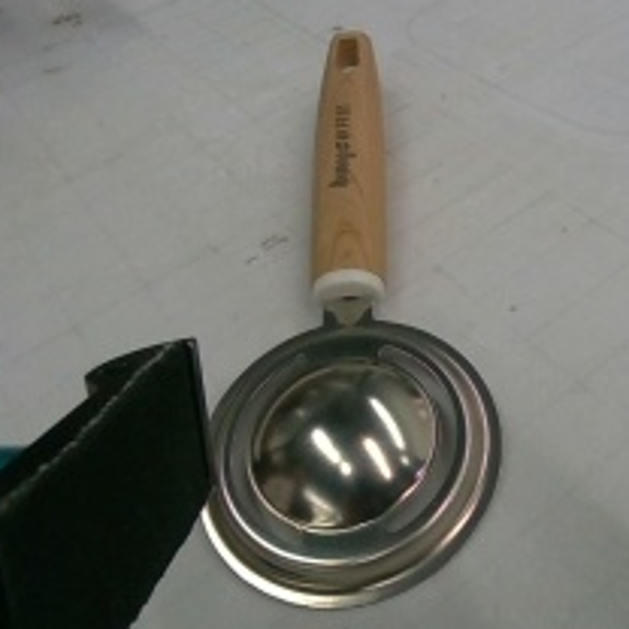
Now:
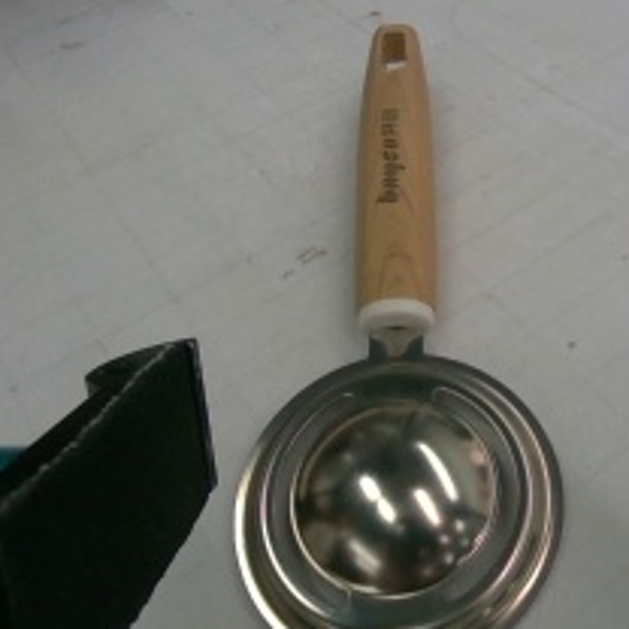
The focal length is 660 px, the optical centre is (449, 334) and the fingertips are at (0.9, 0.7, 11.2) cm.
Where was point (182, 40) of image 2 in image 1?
[157, 60]
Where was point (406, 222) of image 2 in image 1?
[357, 203]
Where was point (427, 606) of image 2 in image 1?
[374, 537]
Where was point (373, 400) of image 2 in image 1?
[325, 360]
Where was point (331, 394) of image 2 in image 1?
[285, 357]
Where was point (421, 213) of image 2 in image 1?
[371, 195]
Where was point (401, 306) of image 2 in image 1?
[350, 276]
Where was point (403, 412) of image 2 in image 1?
[355, 371]
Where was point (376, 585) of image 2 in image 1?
[327, 524]
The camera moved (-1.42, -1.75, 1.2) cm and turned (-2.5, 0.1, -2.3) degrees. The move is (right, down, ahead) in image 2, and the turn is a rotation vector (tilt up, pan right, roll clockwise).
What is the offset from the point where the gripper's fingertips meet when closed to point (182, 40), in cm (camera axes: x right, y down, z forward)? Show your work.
Match in image 1: (157, 60)
Lens distortion: small
Without the rotation = (157, 60) rotated by (2.5, -0.1, 2.3) degrees = (162, 13)
Shift in y = 13 − 40 = -27 px
Pixels from centre = 13 − 334 = -321 px
Depth = (focal length × move down − pixels from centre × move ahead) ÷ shift = (660 × (-1.75) − (-321) × 1.2) ÷ (-27) = (-1155 − (-385.2)) ÷ (-27) = -769.8 ÷ (-27) = 28.5 cm
Right of the camera = (x − centre x) × depth ÷ focal length = (182 − 449) × 28.5 ÷ 660 = -11.5 cm
Down from the camera = (y − centre y) × depth ÷ focal length = (40 − 334) × 28.5 ÷ 660 = -12.7 cm
From the fingertips = (right, down, depth) − fingertips = (-11.5, -12.7, 28.5) − (0.9, 0.7, 11.2) = (-12.4, -13.4, 17.3) cm
Between the fingers? no
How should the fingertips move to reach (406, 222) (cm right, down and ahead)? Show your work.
Match in image 1: (357, 203)
Lens distortion: small
Without the rotation = (357, 203) rotated by (2.5, -0.1, 2.3) degrees = (361, 169)
Shift in y = 169 − 222 = -53 px
Pixels from centre = 169 − 334 = -165 px
Depth = (focal length × move down − pixels from centre × move ahead) ÷ shift = (660 × (-1.75) − (-165) × 1.2) ÷ (-53) = (-1155 − (-198)) ÷ (-53) = -957 ÷ (-53) = 18.1 cm
Right of the camera = (x − centre x) × depth ÷ focal length = (406 − 449) × 18.1 ÷ 660 = -1.2 cm
Down from the camera = (y − centre y) × depth ÷ focal length = (222 − 334) × 18.1 ÷ 660 = -3.1 cm
From the fingertips = (right, down, depth) − fingertips = (-1.2, -3.1, 18.1) − (0.9, 0.7, 11.2) = (-2.1, -3.8, 6.9) cm
Between the fingers? no
